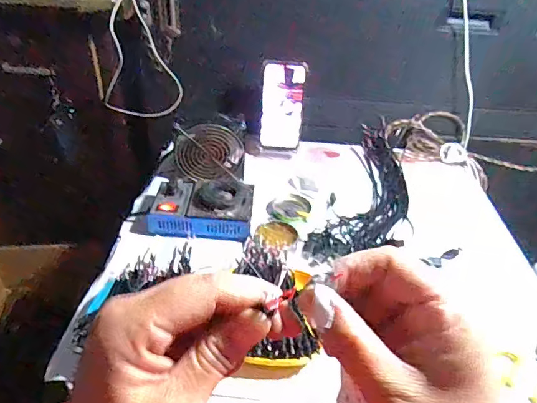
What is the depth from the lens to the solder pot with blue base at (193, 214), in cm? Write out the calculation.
Edge pixels: (150, 208), (251, 215)
Physical span across the line of sight ≈ 15.2 cm
Span in the image = √((251 - 150)² + (215 - 208)²) = 101 px
Focal length ≈ 450 px
Distance = focal length · physical span / span in the image = 450 · 15.2 / 101 = 67.7 cm
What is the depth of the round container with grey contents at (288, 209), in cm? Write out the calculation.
Edge pixels: (266, 206), (311, 208)
Physical span across the line of sight ≈ 7.3 cm
Span in the image = √((311 - 266)² + (208 - 206)²) = 45 px
Distance = focal length · physical span / span in the image = 450 · 7.3 / 45 = 73.0 cm
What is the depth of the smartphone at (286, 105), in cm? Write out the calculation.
Edge pixels: (285, 61), (281, 149)
Physical span across the line of sight ≈ 16.2 cm
Span in the image = √((285 - 281)² + (149 - 61)²) = 88 px
Distance = focal length · physical span / span in the image = 450 · 16.2 / 88 = 82.8 cm
